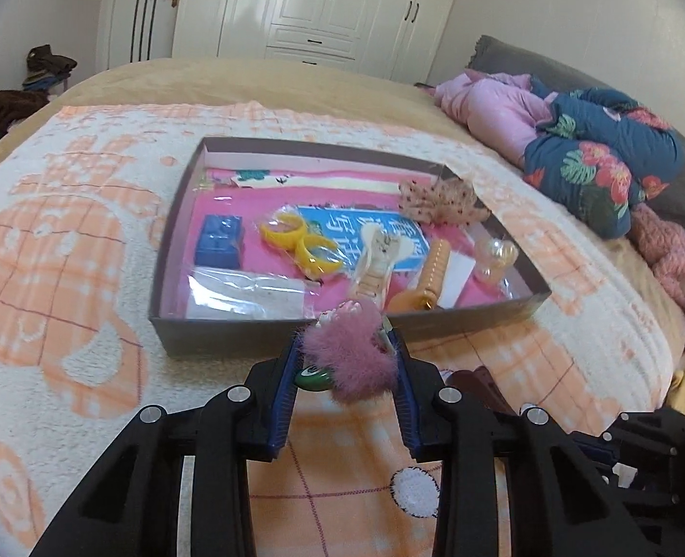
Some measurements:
<question>At what distance from the camera does point 338,82 appear? Give it in centimetres.</question>
<answer>93.3</answer>
<question>the depth at point 258,408? Give it in centimetres.</question>
<answer>7.5</answer>
<question>In this picture, how far from the camera is point 385,457? Give it in centimetres.</question>
<answer>13.3</answer>
<question>distance from point 385,457 to point 530,359? Give it in centimetres.</question>
<answer>15.5</answer>
<question>Estimate depth: point 530,359. Give it in centimetres.</question>
<answer>20.6</answer>
<question>How far does point 402,74 lie from the point of view of this shot? Give it in centimetres.</question>
<answer>231.1</answer>
<question>what depth is point 497,346 at
Give it in centimetres.</question>
<answer>21.1</answer>
